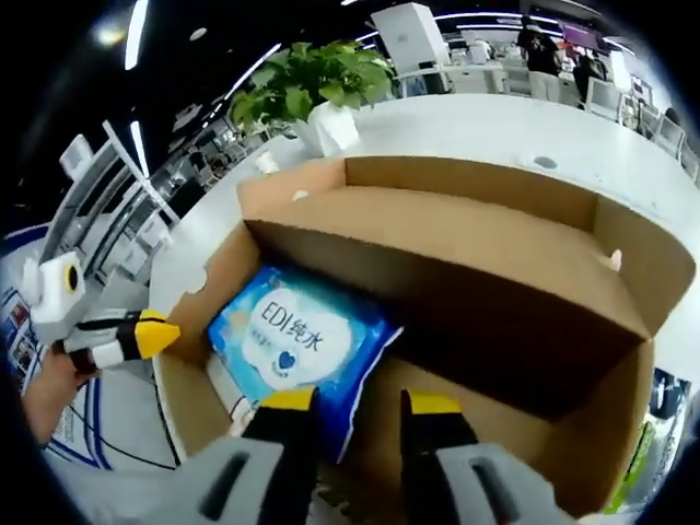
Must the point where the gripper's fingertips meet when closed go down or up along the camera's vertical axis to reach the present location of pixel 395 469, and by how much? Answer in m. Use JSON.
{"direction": "down", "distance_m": 0.060}

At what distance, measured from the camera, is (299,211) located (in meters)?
0.179

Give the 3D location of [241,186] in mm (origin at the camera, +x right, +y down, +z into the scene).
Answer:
(-115, -93, 189)

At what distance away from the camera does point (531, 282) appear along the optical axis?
6.4 centimetres

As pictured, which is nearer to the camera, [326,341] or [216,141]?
[326,341]

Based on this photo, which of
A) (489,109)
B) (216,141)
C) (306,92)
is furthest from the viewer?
(216,141)

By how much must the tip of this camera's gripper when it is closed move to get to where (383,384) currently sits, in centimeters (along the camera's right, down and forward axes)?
(0.5, 1.6, 2.1)

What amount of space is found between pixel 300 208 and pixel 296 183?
0.067 m

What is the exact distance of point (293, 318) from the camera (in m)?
0.174

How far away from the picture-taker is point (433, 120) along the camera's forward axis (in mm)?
432

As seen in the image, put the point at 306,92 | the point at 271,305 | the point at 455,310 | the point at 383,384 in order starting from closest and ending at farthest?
the point at 455,310 < the point at 383,384 < the point at 271,305 < the point at 306,92

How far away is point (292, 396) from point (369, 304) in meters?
0.078

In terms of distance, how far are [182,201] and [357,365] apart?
270.0 centimetres

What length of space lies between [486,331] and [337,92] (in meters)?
0.468

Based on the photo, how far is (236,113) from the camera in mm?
359

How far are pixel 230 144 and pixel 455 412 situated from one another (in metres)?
6.449

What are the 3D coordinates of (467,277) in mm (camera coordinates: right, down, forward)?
(41, -2, 81)

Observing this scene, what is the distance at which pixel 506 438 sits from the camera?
0.307 feet

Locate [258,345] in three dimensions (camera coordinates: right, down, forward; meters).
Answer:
(-0.082, 0.052, 0.170)

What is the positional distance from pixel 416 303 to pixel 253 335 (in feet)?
0.457

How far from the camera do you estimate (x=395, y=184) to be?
0.246 metres

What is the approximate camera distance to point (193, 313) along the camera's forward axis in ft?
0.583

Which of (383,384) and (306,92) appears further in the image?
(306,92)

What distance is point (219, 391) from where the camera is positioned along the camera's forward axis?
0.163 m

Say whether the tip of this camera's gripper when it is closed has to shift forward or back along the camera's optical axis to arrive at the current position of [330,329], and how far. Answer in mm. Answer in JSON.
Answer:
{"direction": "forward", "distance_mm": 28}

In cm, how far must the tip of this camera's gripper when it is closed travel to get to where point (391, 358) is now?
3.2

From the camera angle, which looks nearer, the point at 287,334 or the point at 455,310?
the point at 455,310
